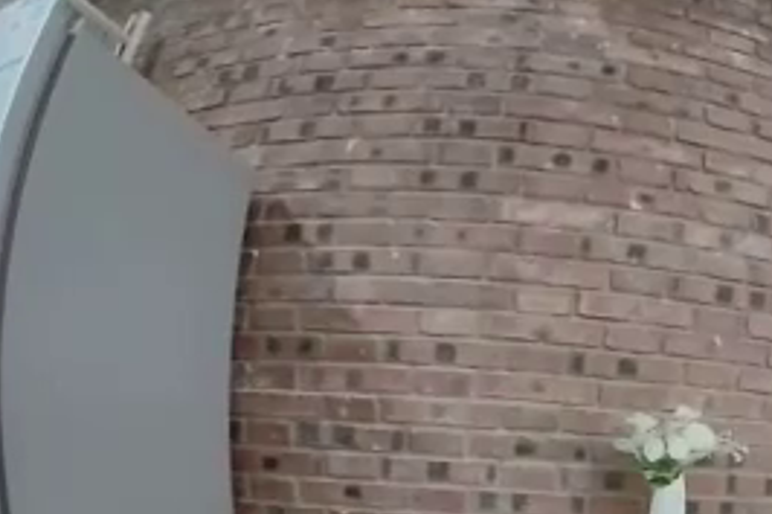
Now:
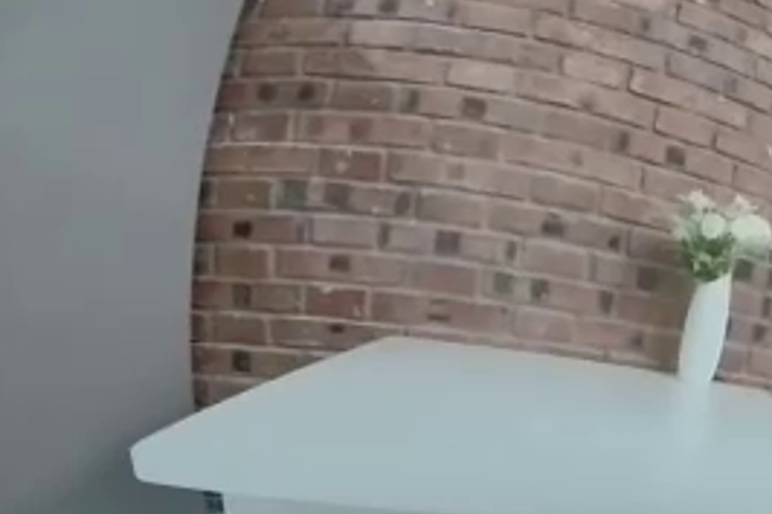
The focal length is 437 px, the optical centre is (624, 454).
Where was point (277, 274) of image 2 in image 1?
[302, 500]
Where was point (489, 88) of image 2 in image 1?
[456, 333]
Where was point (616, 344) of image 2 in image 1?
out of view
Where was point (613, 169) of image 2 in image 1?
[572, 390]
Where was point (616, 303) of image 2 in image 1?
[587, 505]
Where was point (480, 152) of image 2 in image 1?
[455, 391]
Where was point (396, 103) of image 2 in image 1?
[379, 353]
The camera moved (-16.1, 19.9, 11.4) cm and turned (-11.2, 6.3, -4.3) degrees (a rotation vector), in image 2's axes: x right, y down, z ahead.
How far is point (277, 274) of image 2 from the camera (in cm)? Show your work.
In image 1: (302, 500)
Lens distortion: too large to triangulate
Depth by eye ≈ 60.0 cm
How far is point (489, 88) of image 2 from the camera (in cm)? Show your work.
In image 1: (456, 333)
Lens distortion: too large to triangulate
Depth by eye ≈ 59.0 cm
